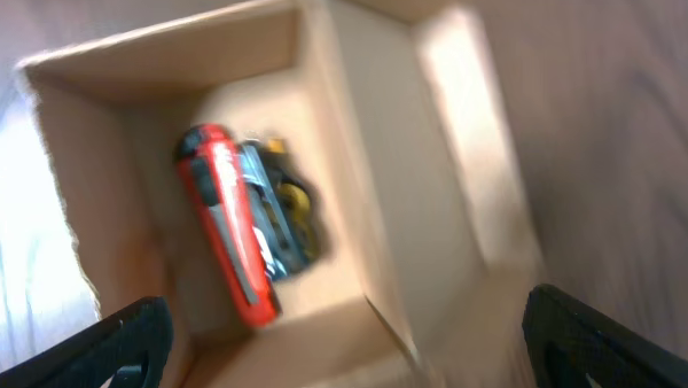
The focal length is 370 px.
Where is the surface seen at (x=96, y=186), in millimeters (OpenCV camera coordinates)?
(-131, -4, 192)

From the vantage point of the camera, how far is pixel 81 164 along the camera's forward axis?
0.184m

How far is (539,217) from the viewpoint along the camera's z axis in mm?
305

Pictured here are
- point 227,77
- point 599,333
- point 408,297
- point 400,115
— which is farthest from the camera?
point 227,77

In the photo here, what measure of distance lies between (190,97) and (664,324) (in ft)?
1.399

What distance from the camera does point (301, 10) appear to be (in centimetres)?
17.4

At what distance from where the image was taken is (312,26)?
17.7 centimetres

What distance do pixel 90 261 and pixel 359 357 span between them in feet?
0.473

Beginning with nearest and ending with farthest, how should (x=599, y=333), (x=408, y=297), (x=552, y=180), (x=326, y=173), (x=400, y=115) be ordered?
(x=599, y=333) → (x=408, y=297) → (x=400, y=115) → (x=326, y=173) → (x=552, y=180)

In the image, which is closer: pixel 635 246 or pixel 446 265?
pixel 446 265

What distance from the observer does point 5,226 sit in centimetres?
24.4

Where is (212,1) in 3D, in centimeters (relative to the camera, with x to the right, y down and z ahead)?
(-9.4, -13.8, 26.1)

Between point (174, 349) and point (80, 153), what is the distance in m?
0.147

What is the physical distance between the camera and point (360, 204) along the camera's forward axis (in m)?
0.196

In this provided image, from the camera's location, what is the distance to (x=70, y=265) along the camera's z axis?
25.1cm

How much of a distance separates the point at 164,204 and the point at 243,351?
0.380 ft

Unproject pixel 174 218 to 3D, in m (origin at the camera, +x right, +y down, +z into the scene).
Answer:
(-0.120, 0.018, 0.261)

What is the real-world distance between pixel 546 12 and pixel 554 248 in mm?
191

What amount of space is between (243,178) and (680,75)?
36.9 cm

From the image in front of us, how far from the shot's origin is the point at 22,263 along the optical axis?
247mm

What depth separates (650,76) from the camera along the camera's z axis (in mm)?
314

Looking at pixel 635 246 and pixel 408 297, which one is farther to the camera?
pixel 635 246

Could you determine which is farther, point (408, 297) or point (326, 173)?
point (326, 173)
